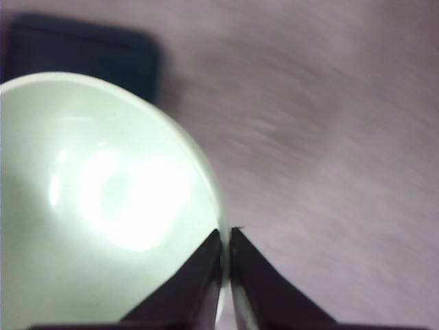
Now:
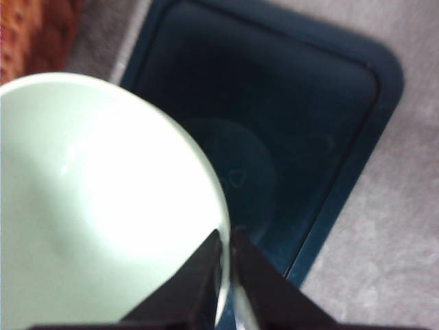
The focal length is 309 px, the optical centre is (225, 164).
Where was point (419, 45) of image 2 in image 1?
[174, 33]
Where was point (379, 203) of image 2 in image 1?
hidden
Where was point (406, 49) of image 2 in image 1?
[167, 38]
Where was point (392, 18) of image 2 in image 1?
[155, 20]
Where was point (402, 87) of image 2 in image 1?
[165, 61]
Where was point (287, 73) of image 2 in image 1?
[101, 66]
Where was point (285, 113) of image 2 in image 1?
hidden
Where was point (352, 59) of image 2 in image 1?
[135, 50]
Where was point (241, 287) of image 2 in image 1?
on the gripper
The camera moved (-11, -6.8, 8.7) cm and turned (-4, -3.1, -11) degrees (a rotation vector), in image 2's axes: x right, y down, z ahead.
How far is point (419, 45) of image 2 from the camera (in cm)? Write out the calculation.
Same point in image 1: (174, 33)
Lens distortion: small
Corrected for the turn = (174, 33) rotated by (4, 3.1, 11) degrees = (218, 2)
Disparity in x = 218 − 419 = -201 px
Pixels from centre = 218 − 225 = -7 px
Depth = (focal length × move right − pixels from centre × move ahead) / disparity = (309 × (-11) − (-7) × 8.7) / (-201) = (-3399 − (-60.9)) / (-201) = -3338.1 / (-201) = 16.6 cm
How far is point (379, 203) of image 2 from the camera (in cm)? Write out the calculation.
Same point in image 1: hidden, so can't triangulate
Depth ≈ 17.7 cm
